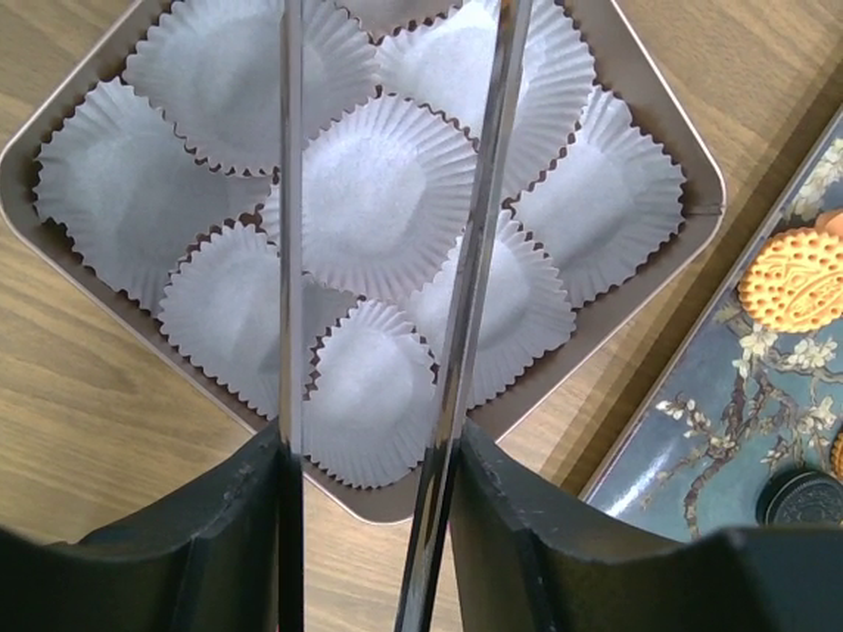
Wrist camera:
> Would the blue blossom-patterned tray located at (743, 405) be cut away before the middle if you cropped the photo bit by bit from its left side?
No
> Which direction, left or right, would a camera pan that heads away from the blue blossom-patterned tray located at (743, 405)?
Left
